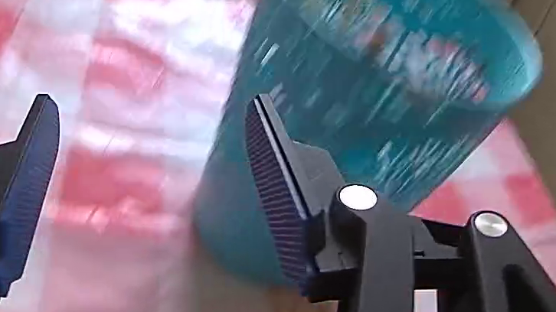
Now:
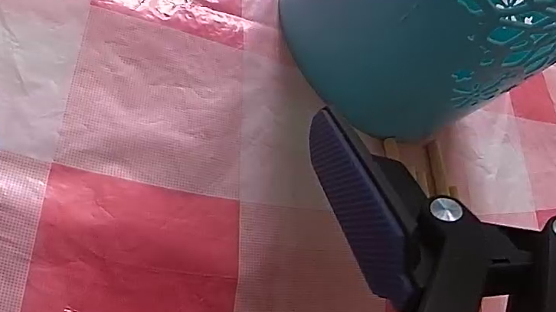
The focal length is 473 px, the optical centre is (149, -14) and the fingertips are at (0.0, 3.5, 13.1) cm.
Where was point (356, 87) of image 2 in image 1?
[249, 250]
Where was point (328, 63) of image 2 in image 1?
[226, 236]
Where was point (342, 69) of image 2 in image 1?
[237, 239]
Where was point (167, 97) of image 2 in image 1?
[109, 275]
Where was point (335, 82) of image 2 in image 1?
[233, 249]
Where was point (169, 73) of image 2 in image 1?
[111, 258]
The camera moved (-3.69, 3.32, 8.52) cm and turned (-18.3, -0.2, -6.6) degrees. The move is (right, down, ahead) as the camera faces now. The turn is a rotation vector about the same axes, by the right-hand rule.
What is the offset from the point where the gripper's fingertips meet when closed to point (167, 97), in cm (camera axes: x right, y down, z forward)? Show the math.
In image 1: (109, 275)
Lens distortion: too large to triangulate
Depth by eye ≈ 14.6 cm
Right of the camera = (x - centre x) · depth / focal length = (167 - 149) · 14.6 / 473 = 0.6 cm
Down from the camera = (y - centre y) · depth / focal length = (97 - (-14)) · 14.6 / 473 = 3.4 cm
Offset = (right, down, depth) - fingertips = (0.6, 3.4, 14.6) - (0.0, 3.5, 13.1) = (0.6, -0.1, 1.5) cm
Would the fingertips close on that exact spot? maybe
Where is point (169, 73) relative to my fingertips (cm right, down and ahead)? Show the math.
In image 1: (111, 258)
Lens distortion: too large to triangulate
Depth by eye ≈ 15.2 cm
Right of the camera = (x - centre x) · depth / focal length = (169 - 149) · 15.2 / 473 = 0.6 cm
Down from the camera = (y - centre y) · depth / focal length = (73 - (-14)) · 15.2 / 473 = 2.8 cm
Offset = (right, down, depth) - fingertips = (0.6, 2.8, 15.2) - (0.0, 3.5, 13.1) = (0.6, -0.7, 2.1) cm
Would the fingertips close on that exact spot? no
